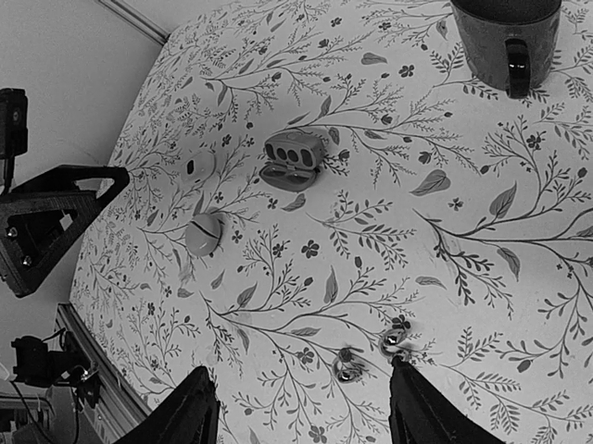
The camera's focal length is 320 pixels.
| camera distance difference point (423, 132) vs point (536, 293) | 79 mm |
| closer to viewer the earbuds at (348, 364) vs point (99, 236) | The earbuds at (348, 364) |
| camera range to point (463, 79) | 245 mm |
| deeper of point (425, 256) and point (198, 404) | Point (425, 256) |
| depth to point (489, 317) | 191 mm |
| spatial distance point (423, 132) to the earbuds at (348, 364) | 208 mm |
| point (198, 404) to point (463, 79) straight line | 308 mm |
